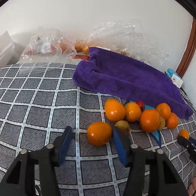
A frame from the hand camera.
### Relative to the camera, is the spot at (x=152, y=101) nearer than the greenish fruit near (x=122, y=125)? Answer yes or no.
no

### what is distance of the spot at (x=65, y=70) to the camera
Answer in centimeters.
21.1cm

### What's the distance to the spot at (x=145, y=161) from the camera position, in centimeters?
5.8cm

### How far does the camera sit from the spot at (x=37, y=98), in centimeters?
14.1cm

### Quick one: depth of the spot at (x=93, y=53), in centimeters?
25.3cm

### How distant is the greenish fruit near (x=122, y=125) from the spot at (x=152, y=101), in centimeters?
11.9cm

